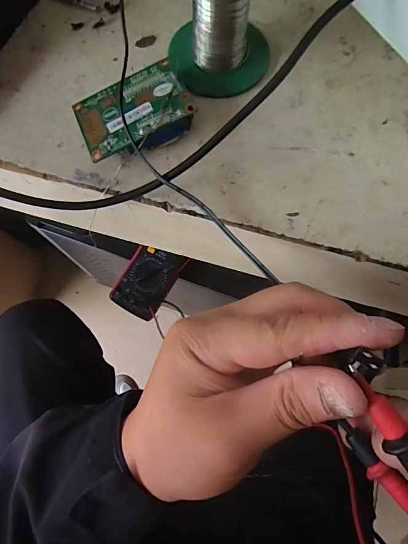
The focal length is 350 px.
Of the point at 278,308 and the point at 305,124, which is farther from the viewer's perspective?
the point at 305,124

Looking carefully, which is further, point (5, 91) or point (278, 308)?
point (5, 91)

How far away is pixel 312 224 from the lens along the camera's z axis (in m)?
0.209

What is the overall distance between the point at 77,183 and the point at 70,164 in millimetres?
13

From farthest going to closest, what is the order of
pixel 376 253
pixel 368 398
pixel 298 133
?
pixel 298 133 → pixel 376 253 → pixel 368 398

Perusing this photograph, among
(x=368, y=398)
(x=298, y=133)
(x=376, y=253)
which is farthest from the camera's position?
(x=298, y=133)

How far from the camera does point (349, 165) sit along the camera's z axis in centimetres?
21.8

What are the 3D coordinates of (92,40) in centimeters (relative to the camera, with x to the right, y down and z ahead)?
(-7.9, -16.4, 24.6)

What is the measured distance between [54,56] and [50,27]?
2.3 centimetres

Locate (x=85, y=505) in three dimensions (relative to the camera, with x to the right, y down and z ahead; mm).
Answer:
(-53, 104, 155)

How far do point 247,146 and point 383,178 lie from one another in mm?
86

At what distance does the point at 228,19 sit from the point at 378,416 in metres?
0.225

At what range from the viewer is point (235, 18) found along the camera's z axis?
0.683 ft

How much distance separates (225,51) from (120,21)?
0.285ft

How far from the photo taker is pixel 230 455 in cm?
13.2

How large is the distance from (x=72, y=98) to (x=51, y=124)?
2.3 cm

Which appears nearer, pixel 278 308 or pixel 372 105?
pixel 278 308

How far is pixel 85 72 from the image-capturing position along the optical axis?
238 mm

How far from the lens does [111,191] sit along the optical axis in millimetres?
216

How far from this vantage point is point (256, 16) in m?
0.250

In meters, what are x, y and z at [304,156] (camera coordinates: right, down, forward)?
(0.064, -0.073, 0.220)

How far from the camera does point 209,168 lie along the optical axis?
0.219 m

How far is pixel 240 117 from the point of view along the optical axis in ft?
0.616
